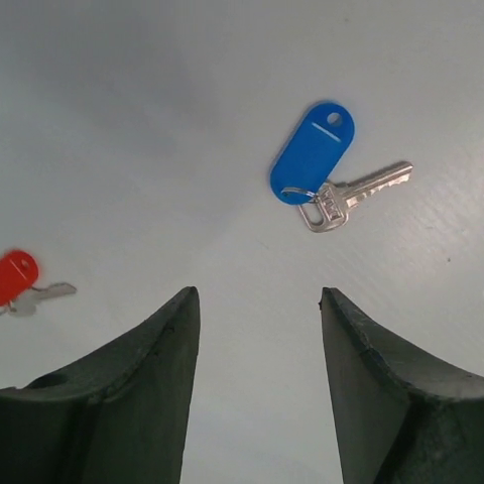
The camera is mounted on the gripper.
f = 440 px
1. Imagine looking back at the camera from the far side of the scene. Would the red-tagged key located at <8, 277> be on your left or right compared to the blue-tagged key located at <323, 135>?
right
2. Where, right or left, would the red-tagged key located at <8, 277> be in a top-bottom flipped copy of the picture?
left
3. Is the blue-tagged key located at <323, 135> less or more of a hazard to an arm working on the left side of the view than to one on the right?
less
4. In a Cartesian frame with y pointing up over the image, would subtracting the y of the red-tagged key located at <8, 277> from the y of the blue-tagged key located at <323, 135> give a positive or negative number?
positive
